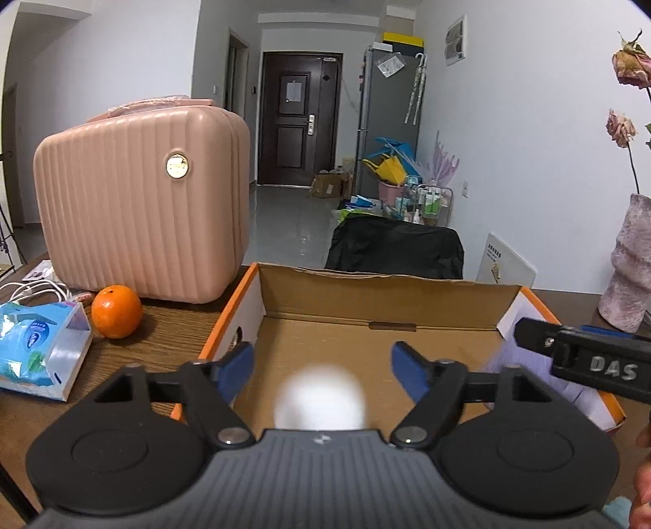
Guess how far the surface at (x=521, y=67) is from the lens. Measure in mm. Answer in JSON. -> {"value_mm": 890}
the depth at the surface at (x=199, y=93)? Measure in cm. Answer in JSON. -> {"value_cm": 217.0}
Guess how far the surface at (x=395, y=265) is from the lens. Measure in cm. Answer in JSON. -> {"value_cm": 110.4}
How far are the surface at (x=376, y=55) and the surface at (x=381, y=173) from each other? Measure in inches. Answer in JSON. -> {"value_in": 45.0}
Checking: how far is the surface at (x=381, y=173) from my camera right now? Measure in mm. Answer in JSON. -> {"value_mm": 2460}
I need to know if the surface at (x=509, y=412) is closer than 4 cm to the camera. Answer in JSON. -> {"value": false}
